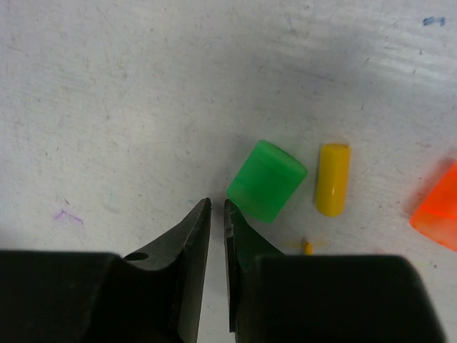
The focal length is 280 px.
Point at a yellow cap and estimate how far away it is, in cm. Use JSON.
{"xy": [335, 155], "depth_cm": 11.6}
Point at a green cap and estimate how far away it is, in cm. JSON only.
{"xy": [270, 175], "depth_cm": 12.7}
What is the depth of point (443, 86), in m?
0.10
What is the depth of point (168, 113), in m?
0.14
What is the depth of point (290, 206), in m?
0.14
